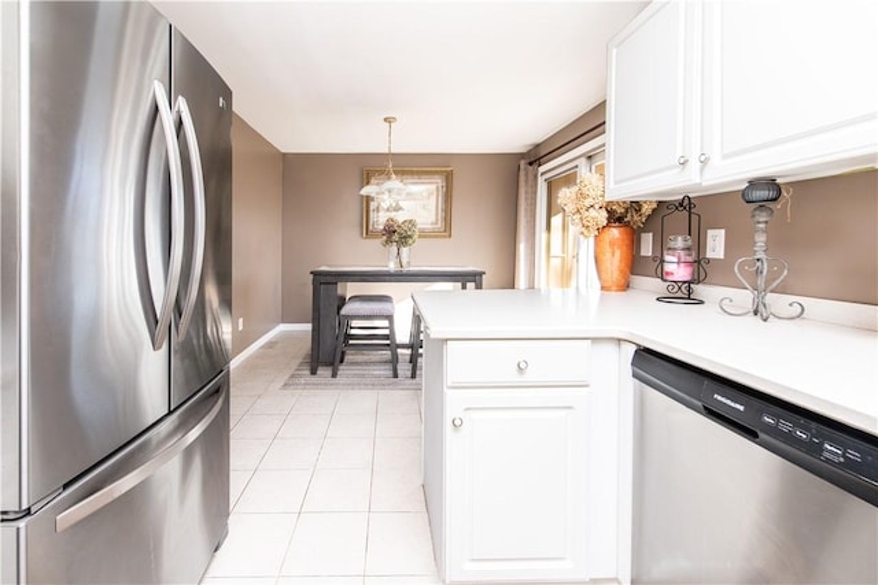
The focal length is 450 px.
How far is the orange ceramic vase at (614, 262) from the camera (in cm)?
220.7
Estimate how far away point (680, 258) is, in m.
1.842
